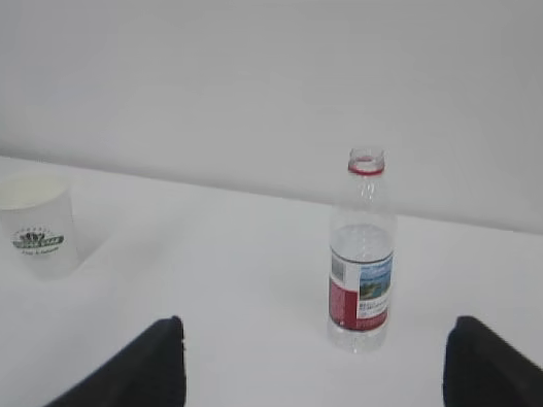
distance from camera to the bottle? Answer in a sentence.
Seen from the camera, the bottle lies at a depth of 453 mm.
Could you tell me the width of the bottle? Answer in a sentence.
To fit around the bottle, the fingers should spread 57 mm.
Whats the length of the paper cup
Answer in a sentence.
Based on the photo, the length of the paper cup is estimated at 131 mm.
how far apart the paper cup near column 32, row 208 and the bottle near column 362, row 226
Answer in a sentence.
The 3D distance between the paper cup near column 32, row 208 and the bottle near column 362, row 226 comes to 379 mm.
